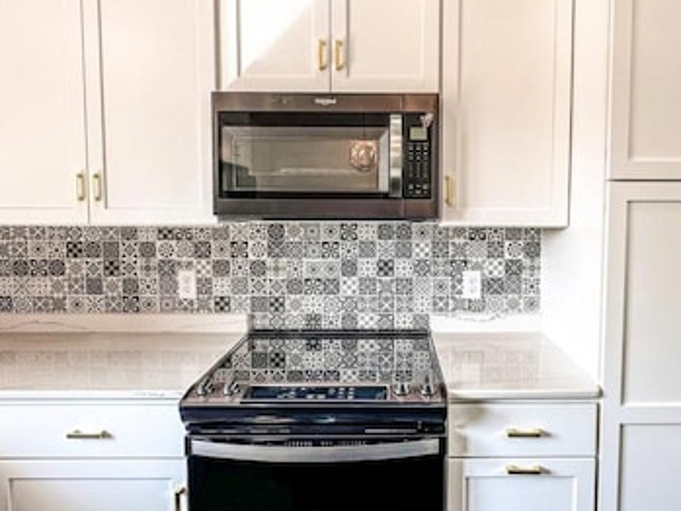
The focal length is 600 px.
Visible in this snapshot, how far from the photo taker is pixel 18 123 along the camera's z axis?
2.09 metres

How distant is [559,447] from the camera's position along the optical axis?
1729 mm

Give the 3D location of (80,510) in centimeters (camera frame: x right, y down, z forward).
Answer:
(-75, 74, 188)

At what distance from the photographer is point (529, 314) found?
233cm

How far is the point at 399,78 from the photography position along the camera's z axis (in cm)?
195

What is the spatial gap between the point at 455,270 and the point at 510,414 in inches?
28.5

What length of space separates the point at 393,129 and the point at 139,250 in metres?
1.14

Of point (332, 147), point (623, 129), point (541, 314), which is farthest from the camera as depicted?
point (541, 314)

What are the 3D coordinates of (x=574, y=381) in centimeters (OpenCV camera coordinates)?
(71, 38, 176)

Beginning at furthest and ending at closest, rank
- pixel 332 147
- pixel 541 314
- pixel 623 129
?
pixel 541 314 → pixel 332 147 → pixel 623 129

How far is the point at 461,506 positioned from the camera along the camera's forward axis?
177 cm

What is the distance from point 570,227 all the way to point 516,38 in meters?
0.66

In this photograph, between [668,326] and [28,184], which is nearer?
[668,326]

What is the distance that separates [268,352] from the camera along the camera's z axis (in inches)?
85.4

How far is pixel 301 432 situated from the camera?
1.69m

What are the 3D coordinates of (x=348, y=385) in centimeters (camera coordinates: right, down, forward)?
(3, 38, 178)

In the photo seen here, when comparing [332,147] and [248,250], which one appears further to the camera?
[248,250]

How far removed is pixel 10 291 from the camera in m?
2.46

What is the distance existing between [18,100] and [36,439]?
109cm

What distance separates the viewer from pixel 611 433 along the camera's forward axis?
1707 millimetres

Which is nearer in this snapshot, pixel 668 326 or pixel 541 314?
pixel 668 326

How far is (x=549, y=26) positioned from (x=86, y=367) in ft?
6.13

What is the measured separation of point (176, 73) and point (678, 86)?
5.10ft
